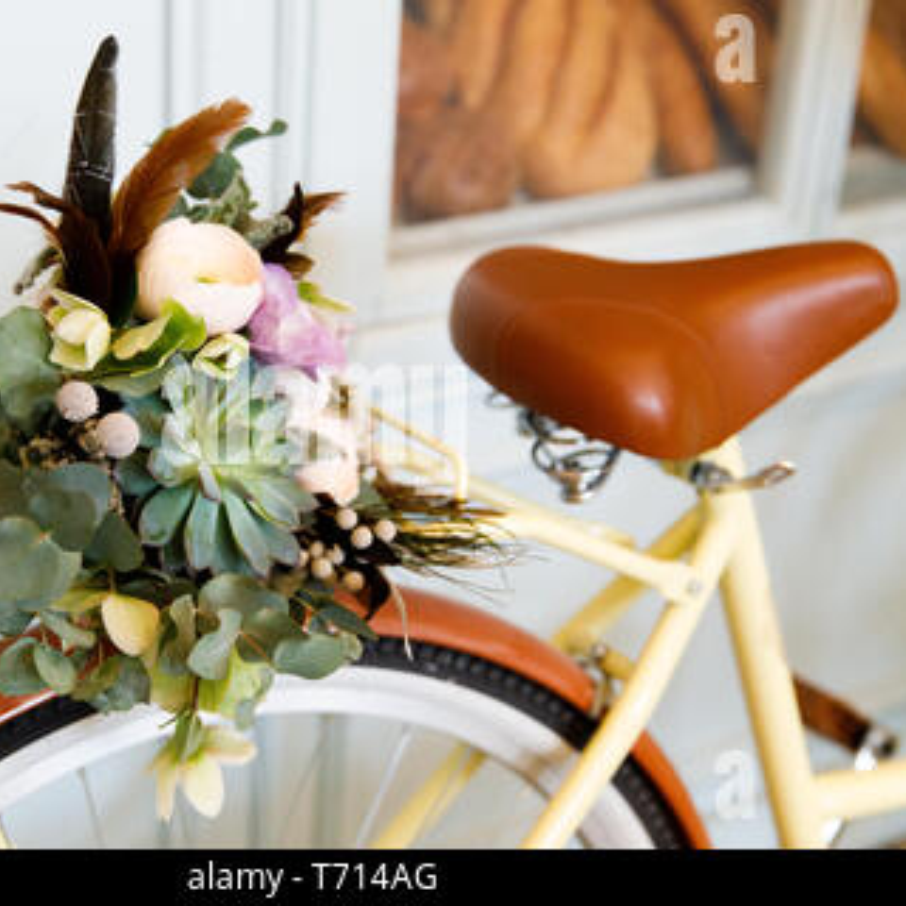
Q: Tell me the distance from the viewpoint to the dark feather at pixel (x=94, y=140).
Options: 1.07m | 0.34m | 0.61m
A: 1.07m
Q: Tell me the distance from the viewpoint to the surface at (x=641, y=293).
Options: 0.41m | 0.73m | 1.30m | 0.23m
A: 1.30m
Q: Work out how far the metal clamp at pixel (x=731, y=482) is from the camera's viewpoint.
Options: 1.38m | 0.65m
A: 1.38m
